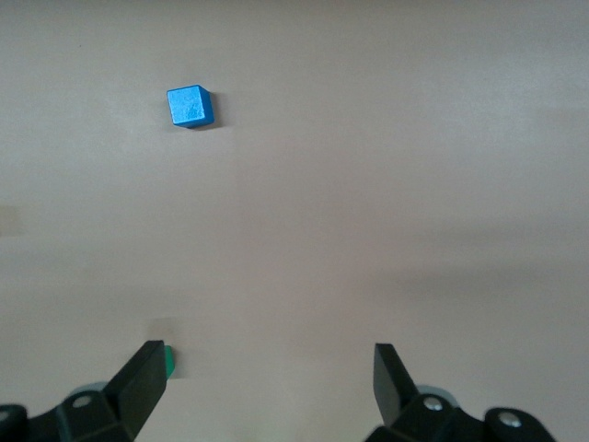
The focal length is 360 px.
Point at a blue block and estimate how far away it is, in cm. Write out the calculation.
Location: (190, 108)
Edge pixels: (186, 86), (194, 126)
Span in the image = √((194 - 186)² + (126 - 86)²) = 41 px
True span ≈ 5.5 cm
Depth = focal length × true span / span in the image = 360 × 5.5 / 41 = 48.3 cm
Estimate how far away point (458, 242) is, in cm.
57.7
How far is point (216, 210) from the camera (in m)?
0.58
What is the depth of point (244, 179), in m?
0.57
